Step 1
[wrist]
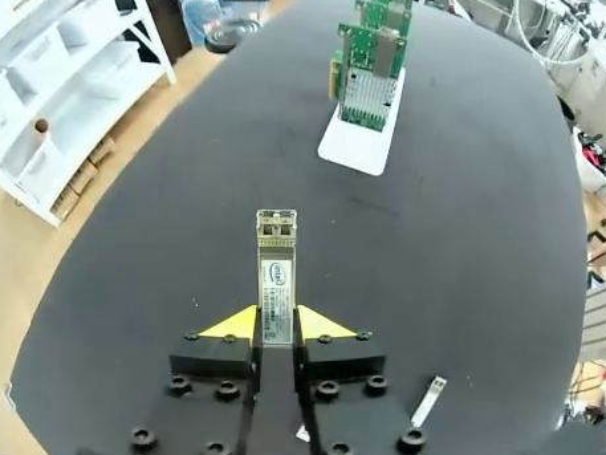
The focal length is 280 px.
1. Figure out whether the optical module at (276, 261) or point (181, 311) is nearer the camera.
The optical module at (276, 261).
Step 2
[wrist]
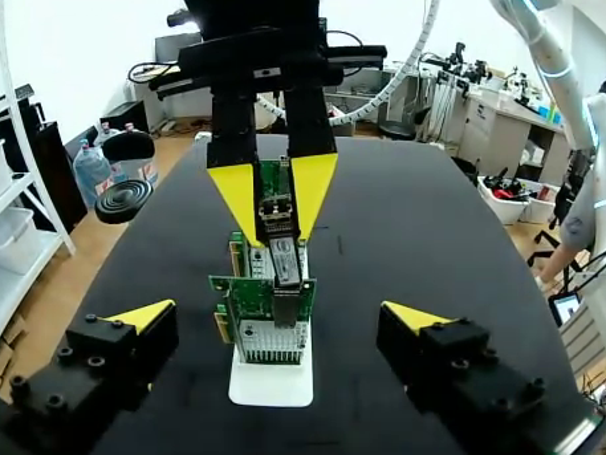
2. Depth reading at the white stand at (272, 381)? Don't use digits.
Ten inches.
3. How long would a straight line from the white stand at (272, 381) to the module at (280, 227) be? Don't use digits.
Seven inches.
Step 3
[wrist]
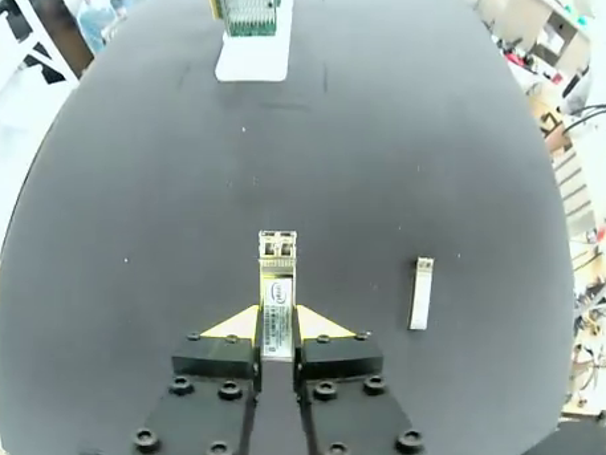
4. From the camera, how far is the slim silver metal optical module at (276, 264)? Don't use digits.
Four inches.
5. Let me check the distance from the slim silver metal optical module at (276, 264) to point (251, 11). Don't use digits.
Ten inches.
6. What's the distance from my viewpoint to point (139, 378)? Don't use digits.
Seven inches.
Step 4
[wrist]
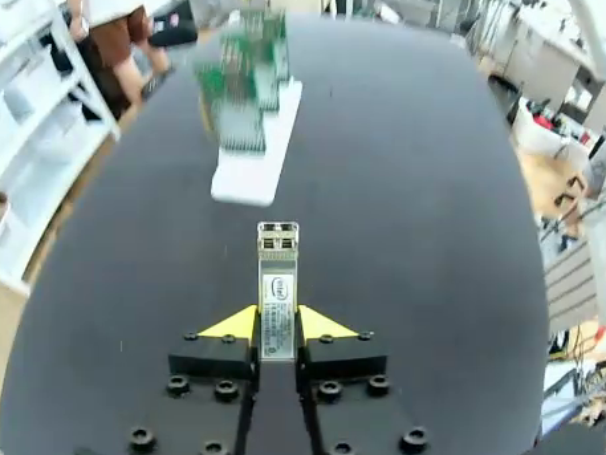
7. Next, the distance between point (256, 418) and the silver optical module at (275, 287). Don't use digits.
Seven inches.
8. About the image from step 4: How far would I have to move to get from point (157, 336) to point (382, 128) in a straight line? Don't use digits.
Sixteen inches.
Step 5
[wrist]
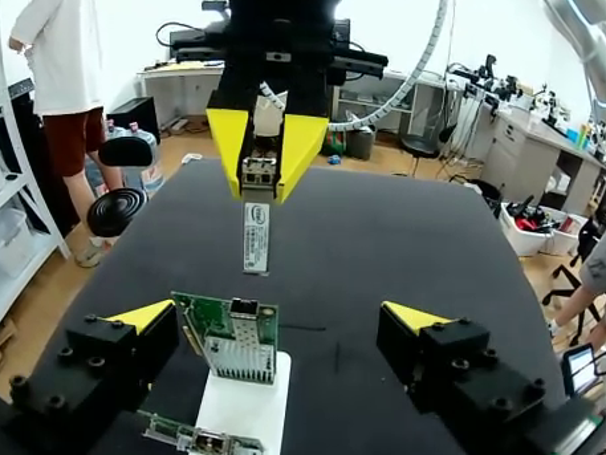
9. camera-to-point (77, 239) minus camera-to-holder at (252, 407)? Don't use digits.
Forty-four inches.
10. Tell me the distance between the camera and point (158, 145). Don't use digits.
Ninety-four inches.
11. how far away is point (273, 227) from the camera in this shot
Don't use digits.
Seventeen inches.
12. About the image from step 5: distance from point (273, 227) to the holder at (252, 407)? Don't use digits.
Eleven inches.
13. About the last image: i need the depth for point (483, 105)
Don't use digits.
Sixty-six inches.
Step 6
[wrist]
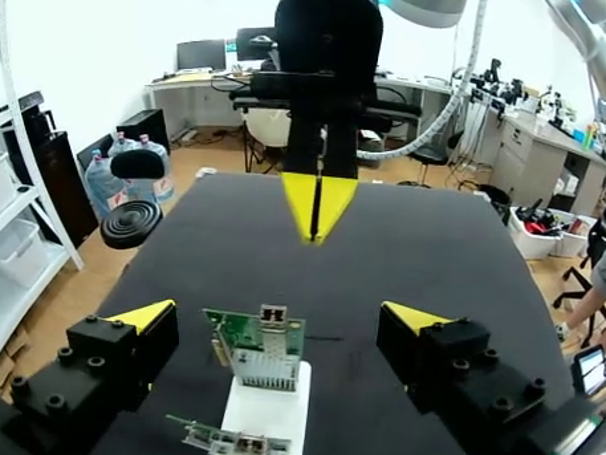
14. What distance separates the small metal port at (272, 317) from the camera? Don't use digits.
Seven inches.
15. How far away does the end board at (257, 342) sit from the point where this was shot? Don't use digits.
Seven inches.
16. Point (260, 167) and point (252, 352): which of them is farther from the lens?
Point (260, 167).
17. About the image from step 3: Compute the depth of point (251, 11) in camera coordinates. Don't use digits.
Eight inches.
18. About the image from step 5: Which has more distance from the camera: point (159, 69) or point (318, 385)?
Point (159, 69).
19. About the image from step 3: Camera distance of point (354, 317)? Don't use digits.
Eight inches.
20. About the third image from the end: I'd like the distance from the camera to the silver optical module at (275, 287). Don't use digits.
Four inches.
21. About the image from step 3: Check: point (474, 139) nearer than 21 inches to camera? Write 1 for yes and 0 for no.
1
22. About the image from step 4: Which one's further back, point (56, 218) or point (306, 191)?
Point (56, 218).
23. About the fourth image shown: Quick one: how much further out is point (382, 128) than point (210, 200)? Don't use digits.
Two inches.
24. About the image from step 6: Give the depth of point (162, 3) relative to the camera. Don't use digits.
Seventy-six inches.
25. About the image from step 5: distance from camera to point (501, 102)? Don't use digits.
Fifty-eight inches.
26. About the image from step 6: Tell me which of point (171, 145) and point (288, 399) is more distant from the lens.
Point (171, 145).
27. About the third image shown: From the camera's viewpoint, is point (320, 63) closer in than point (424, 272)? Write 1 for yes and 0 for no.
0
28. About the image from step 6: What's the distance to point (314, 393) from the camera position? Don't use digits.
Ten inches.
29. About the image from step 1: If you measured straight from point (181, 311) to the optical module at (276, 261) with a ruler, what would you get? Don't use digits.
Seven inches.
